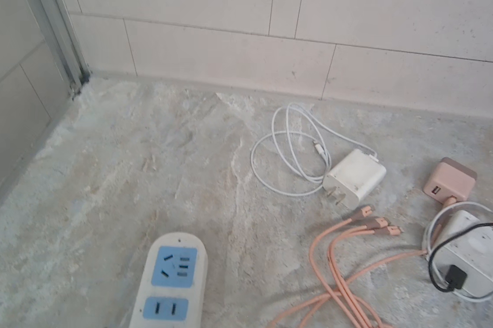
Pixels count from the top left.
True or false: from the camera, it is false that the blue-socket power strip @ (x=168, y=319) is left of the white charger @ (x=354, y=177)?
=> false
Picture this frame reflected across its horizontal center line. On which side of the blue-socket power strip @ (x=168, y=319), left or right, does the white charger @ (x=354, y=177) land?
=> right
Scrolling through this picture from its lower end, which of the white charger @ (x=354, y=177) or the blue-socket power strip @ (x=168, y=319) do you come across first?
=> the blue-socket power strip
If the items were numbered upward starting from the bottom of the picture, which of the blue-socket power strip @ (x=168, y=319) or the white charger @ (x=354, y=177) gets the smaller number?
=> the blue-socket power strip
